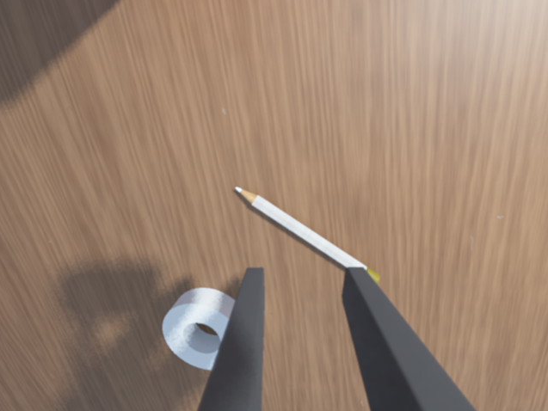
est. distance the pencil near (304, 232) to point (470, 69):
13 cm
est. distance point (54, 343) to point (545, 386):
44 cm
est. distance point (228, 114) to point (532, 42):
16 cm
